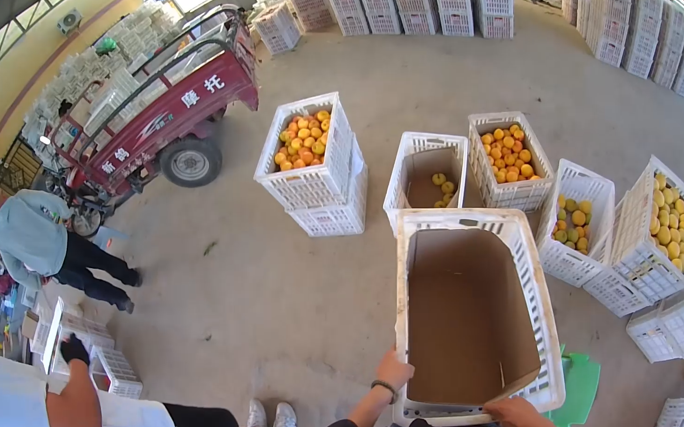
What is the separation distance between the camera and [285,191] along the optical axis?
4.190ft

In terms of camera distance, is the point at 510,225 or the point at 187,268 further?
the point at 187,268

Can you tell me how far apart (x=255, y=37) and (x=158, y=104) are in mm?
2477

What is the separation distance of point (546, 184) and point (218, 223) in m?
2.045

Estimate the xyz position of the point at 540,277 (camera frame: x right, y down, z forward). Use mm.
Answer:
(442, 129, 513)

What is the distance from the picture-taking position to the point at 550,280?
1.130 metres

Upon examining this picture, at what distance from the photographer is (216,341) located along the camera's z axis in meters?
1.448

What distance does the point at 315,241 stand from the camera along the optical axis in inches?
63.22

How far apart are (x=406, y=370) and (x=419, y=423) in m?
0.122

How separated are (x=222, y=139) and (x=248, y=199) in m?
0.590

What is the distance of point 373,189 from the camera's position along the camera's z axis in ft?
5.309

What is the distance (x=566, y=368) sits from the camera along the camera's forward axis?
0.679m

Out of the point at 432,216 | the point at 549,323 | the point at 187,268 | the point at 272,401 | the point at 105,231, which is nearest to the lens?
the point at 549,323

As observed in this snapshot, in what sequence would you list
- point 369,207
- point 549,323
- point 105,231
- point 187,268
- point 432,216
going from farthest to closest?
point 105,231 → point 187,268 → point 369,207 → point 432,216 → point 549,323

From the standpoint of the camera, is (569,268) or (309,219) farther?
(309,219)

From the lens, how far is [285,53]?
9.991 feet

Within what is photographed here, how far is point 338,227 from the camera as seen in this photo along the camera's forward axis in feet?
4.999

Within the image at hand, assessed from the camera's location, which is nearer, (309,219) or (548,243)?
(548,243)

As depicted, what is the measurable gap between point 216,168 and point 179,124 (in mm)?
537

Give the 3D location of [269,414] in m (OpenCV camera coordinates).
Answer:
(-0.356, 0.972, 1.110)

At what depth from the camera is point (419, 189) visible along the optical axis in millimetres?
1580

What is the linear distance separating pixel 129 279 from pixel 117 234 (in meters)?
0.838

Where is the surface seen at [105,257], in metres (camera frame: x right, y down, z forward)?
(-1.888, 0.294, 1.685)
